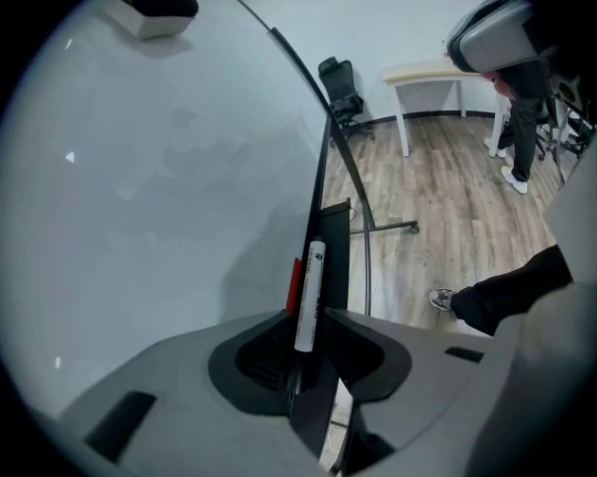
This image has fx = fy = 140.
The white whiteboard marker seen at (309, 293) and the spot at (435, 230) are 1.104 m apart.
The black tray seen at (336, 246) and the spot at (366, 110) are 2.531 m apart.
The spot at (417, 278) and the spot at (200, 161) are 1.039 m apart.
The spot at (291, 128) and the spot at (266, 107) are 0.048 m apart.
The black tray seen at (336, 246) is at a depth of 0.145 m.
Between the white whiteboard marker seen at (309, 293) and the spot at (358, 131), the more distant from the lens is the spot at (358, 131).
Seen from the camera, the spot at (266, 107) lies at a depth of 0.129 m.
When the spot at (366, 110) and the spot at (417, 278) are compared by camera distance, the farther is the spot at (366, 110).
